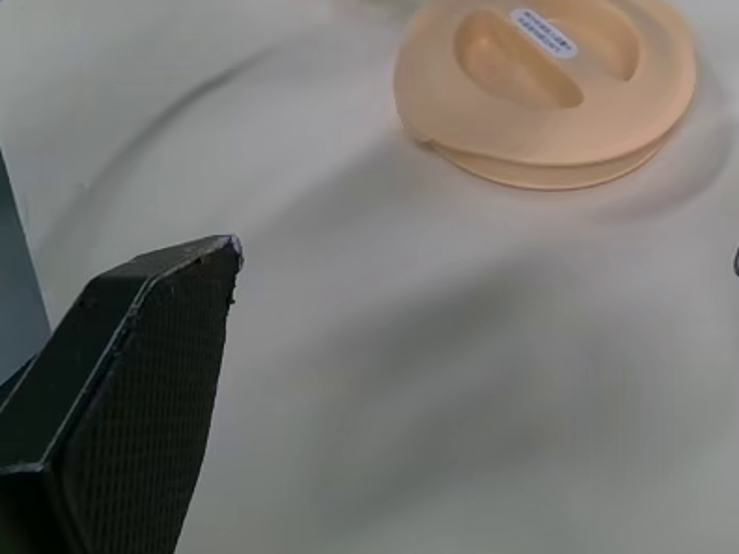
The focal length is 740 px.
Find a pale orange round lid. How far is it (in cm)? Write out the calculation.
Location: (543, 79)
Edge pixels: (394, 80), (695, 80)
Size in the image = 695 − 394 = 301 px
Real size ≈ 12.8 cm
Distance from the camera = focal length × real size ÷ size in the image = 740 × 12.8 ÷ 301 = 31.5 cm
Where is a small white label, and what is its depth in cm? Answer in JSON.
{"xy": [530, 23], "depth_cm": 32.6}
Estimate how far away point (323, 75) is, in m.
0.35
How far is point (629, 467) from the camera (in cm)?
22.5
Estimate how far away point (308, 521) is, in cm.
21.8
